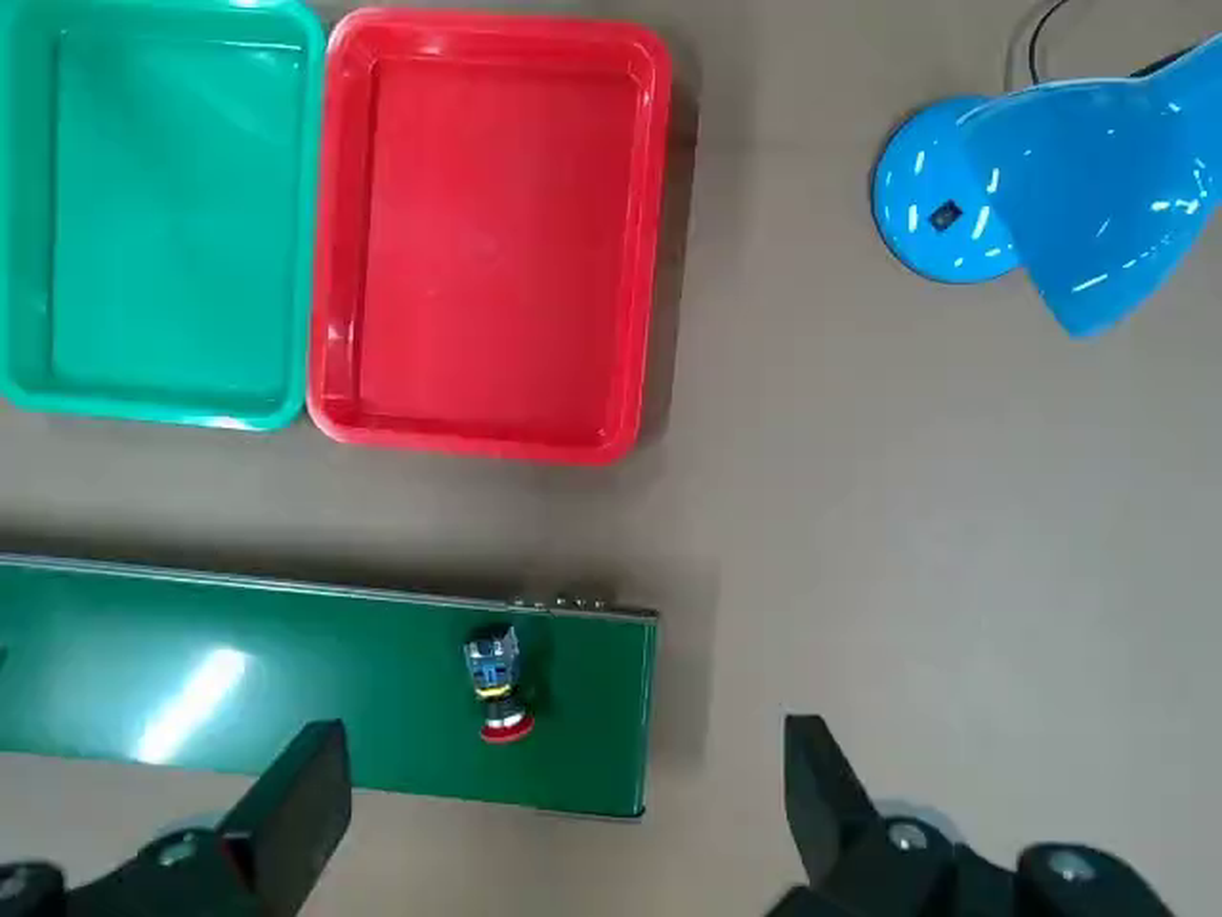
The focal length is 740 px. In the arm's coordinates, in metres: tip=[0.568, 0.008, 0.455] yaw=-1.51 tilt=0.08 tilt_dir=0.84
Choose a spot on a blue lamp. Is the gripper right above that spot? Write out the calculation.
Blue lamp: pixel (1079, 180)
Where the gripper would land: (635, 495)
Error right in the image ≈ 0.181 m
Error up in the image ≈ 0.151 m
Image right, in the arm's axes = (cos(yaw), sin(yaw)) = (cos(-1.51), sin(-1.51)) = (0.061, -0.998)
Image up, in the arm's axes = (-sin(yaw), cos(yaw)) = (0.998, 0.061)
Move = error right × image right + error up × image up = 0.181 × (0.061, -0.998) + 0.151 × (0.998, 0.061) = (0.162, -0.171) m
New position = tip + move = (0.568, 0.008) + (0.162, -0.171) = (0.730, -0.163) m
Length of the move = √(0.162² + (-0.171)²) = 0.236 m
Lined up (within 0.02 m)? 0.236 ≥ 0.02, so no
